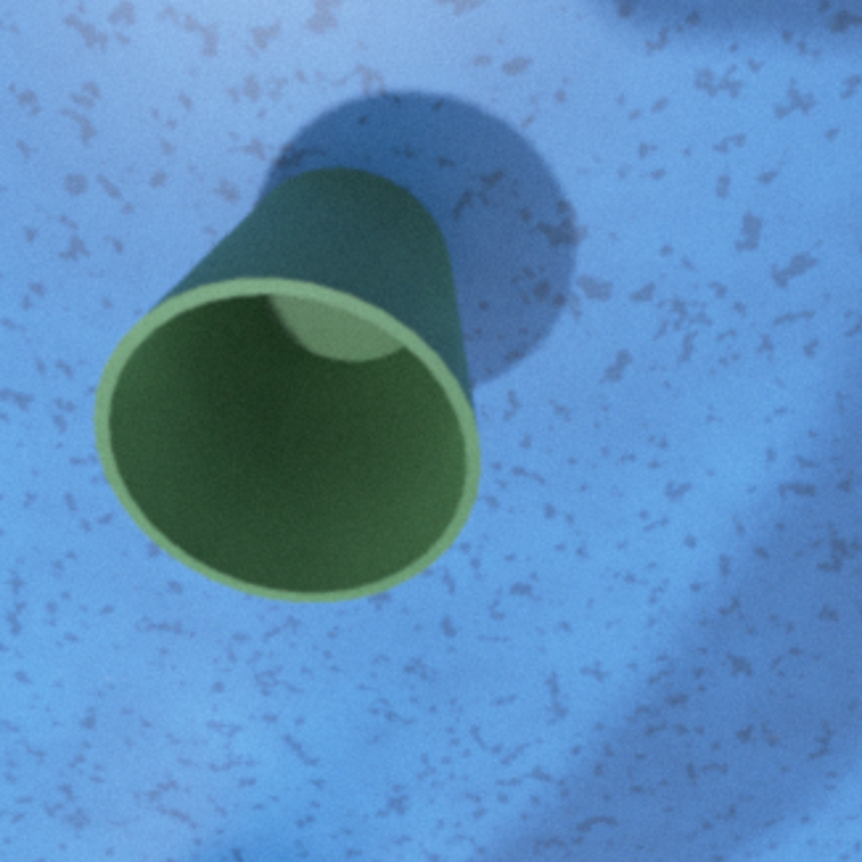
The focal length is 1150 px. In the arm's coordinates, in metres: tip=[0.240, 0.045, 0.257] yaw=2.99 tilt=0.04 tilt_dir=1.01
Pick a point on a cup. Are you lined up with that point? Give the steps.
Cup: pixel (300, 397)
Spot straight below the gripper: (480, 71)
Offset right in the picture ≈ -0.044 m
Offset up in the picture ≈ -0.077 m
Picture right, in the arm's axes = (cos(yaw), sin(yaw)) = (cos(2.99), sin(2.99)) = (-0.989, 0.151)
Picture up, in the arm's axes = (-sin(yaw), cos(yaw)) = (-0.151, -0.989)
Move = offset right * picture right + offset up * picture up = -0.044 * (-0.989, 0.151) + (-0.077) * (-0.151, -0.989) = (0.055, 0.070) m
New position = tip + move = (0.240, 0.045) + (0.055, 0.070) = (0.295, 0.115) m
Distance to move = sqrt(0.055^2 + 0.070^2) = 0.089 m
Lined up (within 0.02 m)? 0.089 >= 0.02, so no
